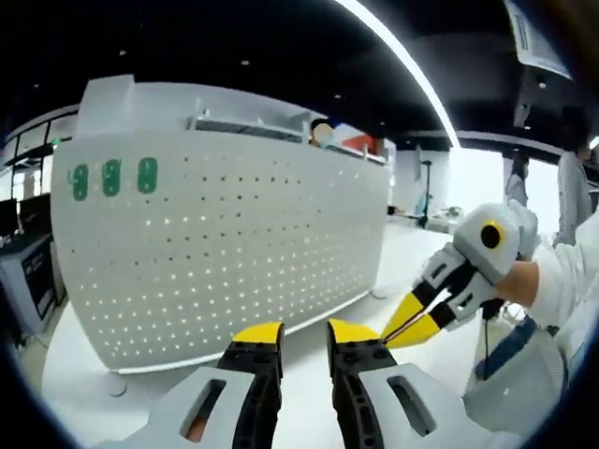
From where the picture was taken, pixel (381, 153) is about 446.2 cm away.
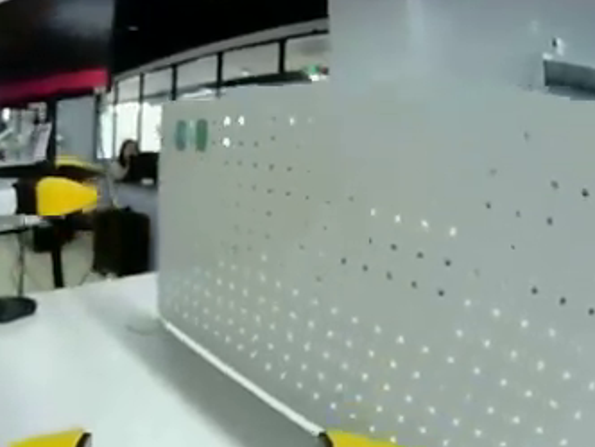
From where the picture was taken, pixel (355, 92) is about 33.4 cm away.
